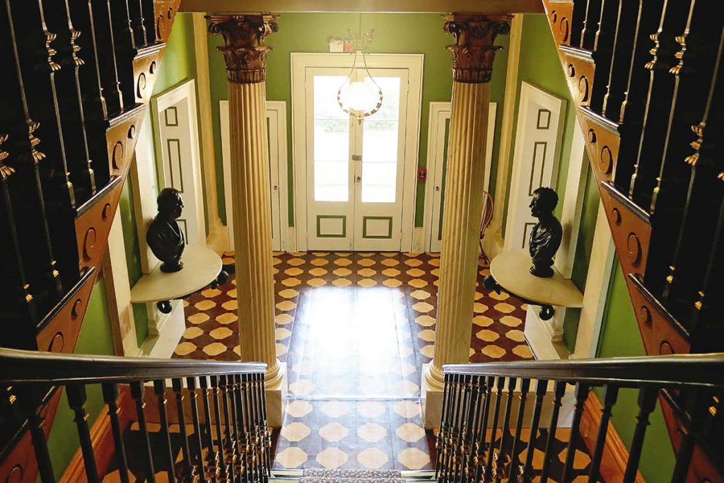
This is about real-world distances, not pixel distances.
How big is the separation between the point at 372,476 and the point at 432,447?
1192 millimetres

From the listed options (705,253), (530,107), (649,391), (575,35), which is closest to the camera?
(649,391)

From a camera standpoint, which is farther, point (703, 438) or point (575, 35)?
point (575, 35)

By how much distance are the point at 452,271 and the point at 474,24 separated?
1.89m

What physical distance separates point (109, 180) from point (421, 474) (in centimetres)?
308

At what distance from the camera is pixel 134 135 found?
2549mm

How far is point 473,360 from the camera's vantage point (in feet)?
21.5

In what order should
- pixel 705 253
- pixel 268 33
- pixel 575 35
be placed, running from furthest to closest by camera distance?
pixel 268 33
pixel 575 35
pixel 705 253

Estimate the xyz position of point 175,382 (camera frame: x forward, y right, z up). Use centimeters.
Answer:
(188, -56, -43)

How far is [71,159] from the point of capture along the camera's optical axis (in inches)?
85.6

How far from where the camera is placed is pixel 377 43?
8109mm

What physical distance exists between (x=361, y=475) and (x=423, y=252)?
530cm

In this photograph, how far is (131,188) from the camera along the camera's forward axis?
18.3 ft

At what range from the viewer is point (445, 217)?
16.0 feet

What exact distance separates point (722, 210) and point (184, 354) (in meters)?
5.80

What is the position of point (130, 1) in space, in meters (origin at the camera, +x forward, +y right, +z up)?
(2.70, -1.00, 1.04)

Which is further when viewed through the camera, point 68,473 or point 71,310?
point 68,473

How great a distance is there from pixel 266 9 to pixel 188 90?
3699 mm

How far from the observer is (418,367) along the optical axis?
6.41m

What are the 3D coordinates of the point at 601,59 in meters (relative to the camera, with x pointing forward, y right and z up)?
(2.43, 0.93, 0.71)

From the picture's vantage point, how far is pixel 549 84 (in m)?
6.71

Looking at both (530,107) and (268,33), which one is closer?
(268,33)

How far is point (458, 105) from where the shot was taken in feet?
14.8
